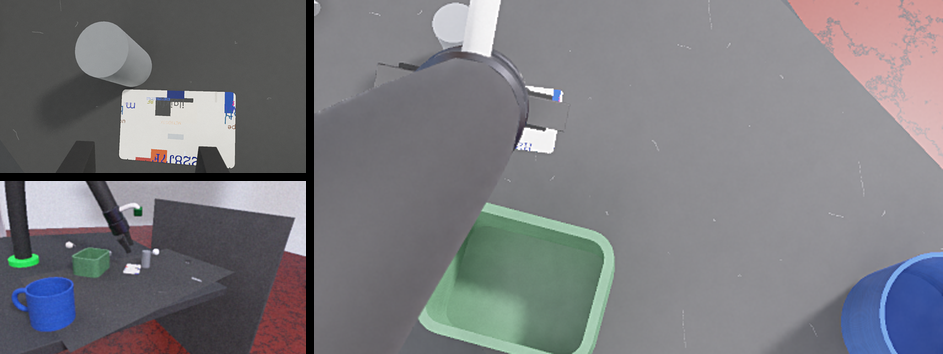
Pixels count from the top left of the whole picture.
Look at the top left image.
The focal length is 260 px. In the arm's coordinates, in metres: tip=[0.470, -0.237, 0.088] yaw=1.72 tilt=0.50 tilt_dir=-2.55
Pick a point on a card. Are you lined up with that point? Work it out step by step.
Card: at (176, 125)
Where the gripper would land: (169, 140)
Error right in the picture: about 0.006 m
Error up in the picture: about 0.011 m
Picture right, in the arm's axes = (cos(yaw), sin(yaw)) = (cos(1.72), sin(1.72)) = (-0.149, 0.989)
Picture up, in the arm's axes = (-sin(yaw), cos(yaw)) = (-0.989, -0.149)
Move = error right * picture right + error up * picture up = 0.006 * (-0.149, 0.989) + 0.011 * (-0.989, -0.149) = (-0.012, 0.004) m
Target = tip + move = (0.470, -0.237) + (-0.012, 0.004) = (0.458, -0.233) m
Distance to move = sqrt((-0.012)^2 + 0.004^2) = 0.013 m
Lined up (within 0.02 m)? 0.013 < 0.02, so yes
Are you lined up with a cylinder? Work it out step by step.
Cylinder: at (112, 55)
Where the gripper would land: (169, 140)
Error right in the picture: about -0.025 m
Error up in the picture: about 0.052 m
Picture right, in the arm's axes = (cos(yaw), sin(yaw)) = (cos(1.72), sin(1.72)) = (-0.149, 0.989)
Picture up, in the arm's axes = (-sin(yaw), cos(yaw)) = (-0.989, -0.149)
Move = error right * picture right + error up * picture up = -0.025 * (-0.149, 0.989) + 0.052 * (-0.989, -0.149) = (-0.048, -0.032) m
Target = tip + move = (0.470, -0.237) + (-0.048, -0.032) = (0.422, -0.269) m
Distance to move = sqrt((-0.048)^2 + (-0.032)^2) = 0.058 m
Lined up (within 0.02 m)? 0.058 >= 0.02, so no
